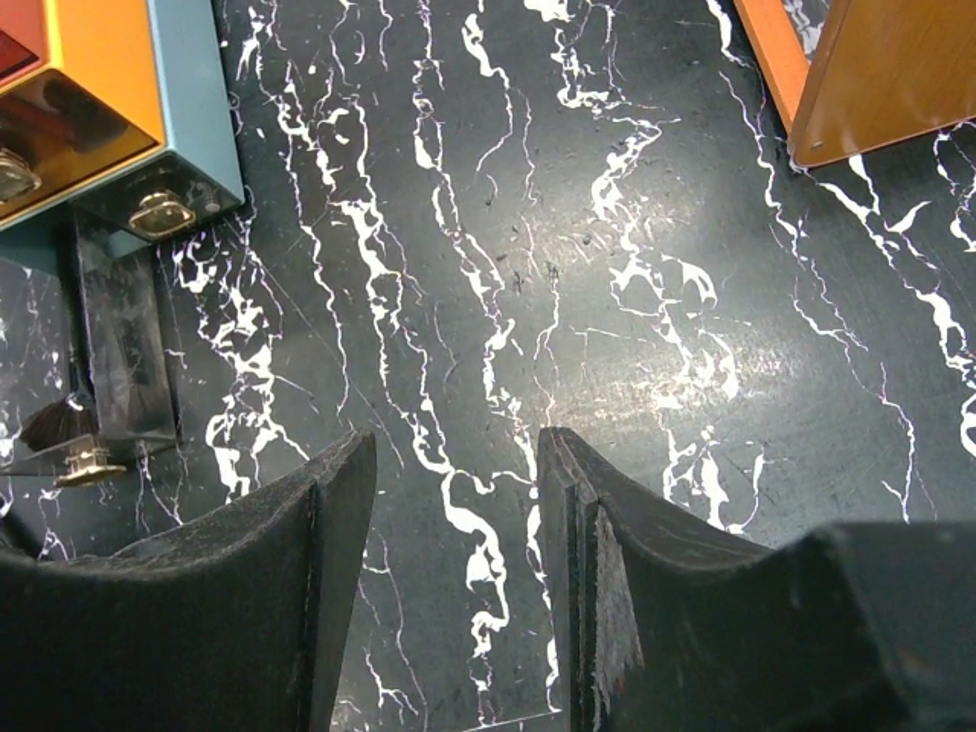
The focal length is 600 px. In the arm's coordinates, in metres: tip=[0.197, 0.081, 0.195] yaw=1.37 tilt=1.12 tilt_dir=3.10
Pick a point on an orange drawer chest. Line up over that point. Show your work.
Orange drawer chest: at (92, 78)
Going straight down, the gripper lands at: (570, 471)
Gap right in the picture ≈ -0.222 m
Gap up in the picture ≈ 0.197 m
Picture right, in the arm's axes = (cos(yaw), sin(yaw)) = (cos(1.37), sin(1.37)) = (0.199, 0.980)
Picture up, in the arm's axes = (-sin(yaw), cos(yaw)) = (-0.980, 0.199)
Move = gap right × picture right + gap up × picture up = -0.222 × (0.199, 0.980) + 0.197 × (-0.980, 0.199) = (-0.237, -0.178) m
New position = tip + move = (0.197, 0.081) + (-0.237, -0.178) = (-0.040, -0.097) m
Distance to move = √((-0.237)² + (-0.178)²) = 0.296 m
Lined up before the move (within 0.02 m)? 0.296 ≥ 0.02, so no
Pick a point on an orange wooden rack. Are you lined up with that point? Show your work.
Orange wooden rack: at (885, 78)
Going straight down, the gripper lands at: (570, 471)
Gap right in the picture ≈ 0.154 m
Gap up in the picture ≈ 0.166 m
Picture right, in the arm's axes = (cos(yaw), sin(yaw)) = (cos(1.37), sin(1.37)) = (0.199, 0.980)
Picture up, in the arm's axes = (-sin(yaw), cos(yaw)) = (-0.980, 0.199)
Move = gap right × picture right + gap up × picture up = 0.154 × (0.199, 0.980) + 0.166 × (-0.980, 0.199) = (-0.132, 0.184) m
New position = tip + move = (0.197, 0.081) + (-0.132, 0.184) = (0.065, 0.265) m
Distance to move = √((-0.132)² + 0.184²) = 0.226 m
Lined up (within 0.02 m)? 0.226 ≥ 0.02, so no
